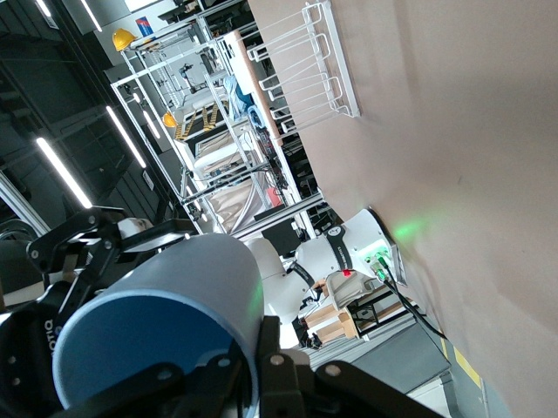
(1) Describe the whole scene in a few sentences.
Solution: A black gripper holds a pale blue cup-like object in the foreground, in a tilted view of a workshop or lab. Behind it are a white robot arm with a green glow, a plain beige surface with a white wire rack on it, and a metal frame holding various items, including a yellow hard hat. Bright strip lights hang from a dark ceiling on the left.
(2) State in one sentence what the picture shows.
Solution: The picture shows a robot gripper holding a pale blue, open-ended round object beside a beige surface, with a white robot arm and cluttered metal shelving in the background.
(3) does the cup @ (166, 313) exceed 0.3 meters in distance from the camera
Solution: nope
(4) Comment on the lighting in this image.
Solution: Bright white strip lights stand out against a dark ceiling, and a green glow falls on the beige surface near the white robot arm.
